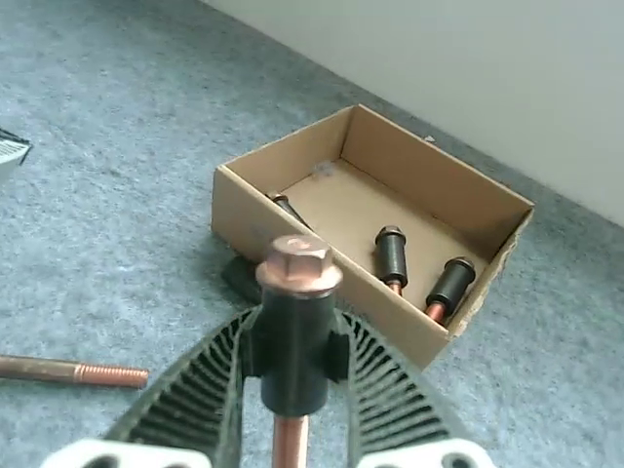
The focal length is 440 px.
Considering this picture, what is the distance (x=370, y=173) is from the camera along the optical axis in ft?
1.17

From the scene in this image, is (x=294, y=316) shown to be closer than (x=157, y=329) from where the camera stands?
Yes

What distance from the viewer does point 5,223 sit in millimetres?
249

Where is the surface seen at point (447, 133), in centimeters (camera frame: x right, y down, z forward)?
(12.9, -10.6, 46.1)

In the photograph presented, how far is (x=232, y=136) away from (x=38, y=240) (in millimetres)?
170

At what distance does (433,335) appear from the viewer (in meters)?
0.21

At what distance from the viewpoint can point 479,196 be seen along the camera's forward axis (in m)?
0.31

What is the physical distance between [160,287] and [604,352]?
0.28 meters

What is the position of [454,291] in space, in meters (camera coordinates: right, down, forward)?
(0.080, 0.035, 0.270)

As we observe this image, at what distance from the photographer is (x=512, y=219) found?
0.30 metres

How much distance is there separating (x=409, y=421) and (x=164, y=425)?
0.04m

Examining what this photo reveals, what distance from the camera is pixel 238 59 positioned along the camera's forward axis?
1.561ft

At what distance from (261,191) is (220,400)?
225 mm

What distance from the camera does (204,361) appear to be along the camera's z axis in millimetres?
96

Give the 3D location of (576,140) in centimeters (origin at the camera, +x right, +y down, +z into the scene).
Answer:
(22.6, -8.3, 39.5)

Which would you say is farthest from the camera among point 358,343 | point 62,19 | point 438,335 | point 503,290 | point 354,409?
point 62,19

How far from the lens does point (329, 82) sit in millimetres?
487

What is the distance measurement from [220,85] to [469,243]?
274mm

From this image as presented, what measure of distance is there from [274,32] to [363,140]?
0.871 ft

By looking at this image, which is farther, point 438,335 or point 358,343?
point 438,335

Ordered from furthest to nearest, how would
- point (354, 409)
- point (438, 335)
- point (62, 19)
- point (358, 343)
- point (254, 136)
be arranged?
point (62, 19), point (254, 136), point (438, 335), point (358, 343), point (354, 409)

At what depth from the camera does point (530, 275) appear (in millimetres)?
326

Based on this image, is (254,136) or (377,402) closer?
(377,402)
